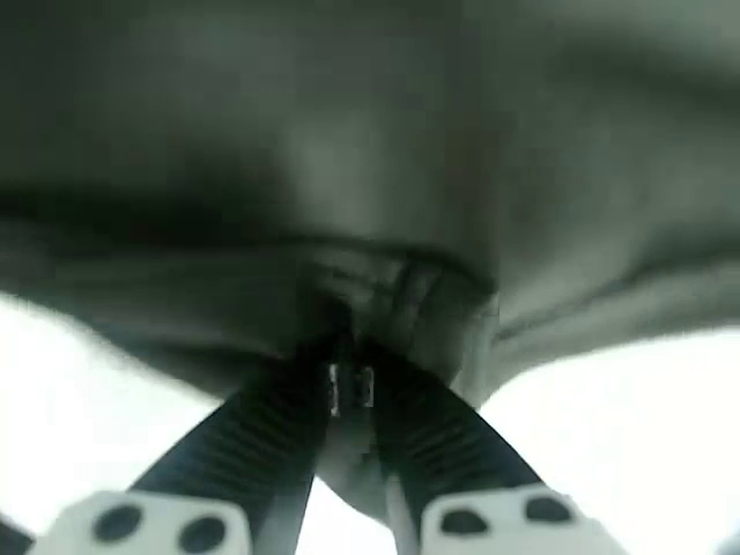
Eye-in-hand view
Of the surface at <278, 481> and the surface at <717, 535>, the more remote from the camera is the surface at <717, 535>.
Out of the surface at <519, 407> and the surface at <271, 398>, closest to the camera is the surface at <271, 398>.
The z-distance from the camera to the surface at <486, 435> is 0.10m.
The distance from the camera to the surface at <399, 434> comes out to 0.10m.
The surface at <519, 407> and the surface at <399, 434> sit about 0.08m from each other.
